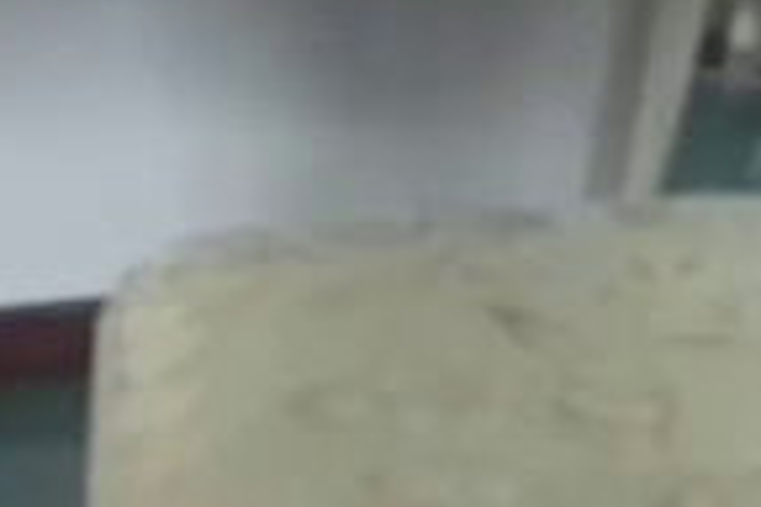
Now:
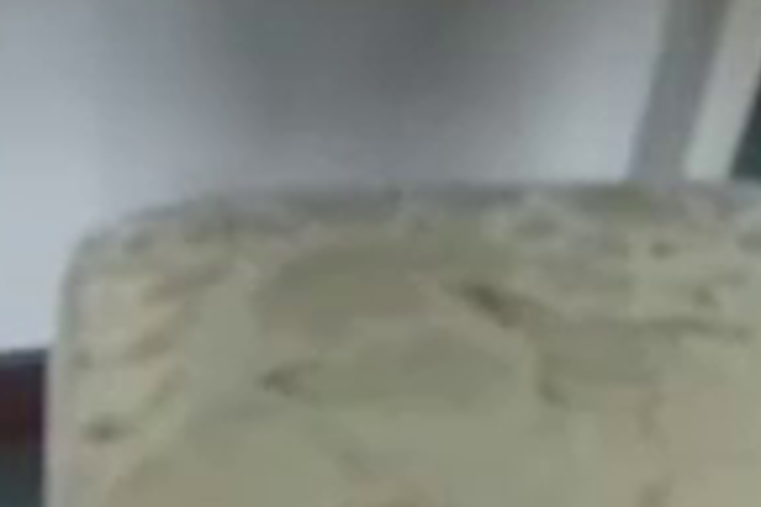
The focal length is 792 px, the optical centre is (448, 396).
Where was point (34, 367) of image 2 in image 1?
[91, 311]
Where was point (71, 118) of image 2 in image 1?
[121, 105]
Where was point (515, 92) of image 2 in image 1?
[486, 77]
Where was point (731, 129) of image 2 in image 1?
[674, 99]
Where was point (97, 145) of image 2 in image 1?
[142, 126]
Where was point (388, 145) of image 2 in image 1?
[379, 124]
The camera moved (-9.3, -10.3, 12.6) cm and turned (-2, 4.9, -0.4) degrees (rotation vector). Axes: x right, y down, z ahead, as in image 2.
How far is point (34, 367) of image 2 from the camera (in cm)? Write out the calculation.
Same point in image 1: (91, 311)
Lens distortion: too large to triangulate
Depth ~ 70.2 cm
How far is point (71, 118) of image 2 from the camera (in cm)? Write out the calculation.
Same point in image 1: (121, 105)
Lens distortion: too large to triangulate
Depth ~ 60.1 cm
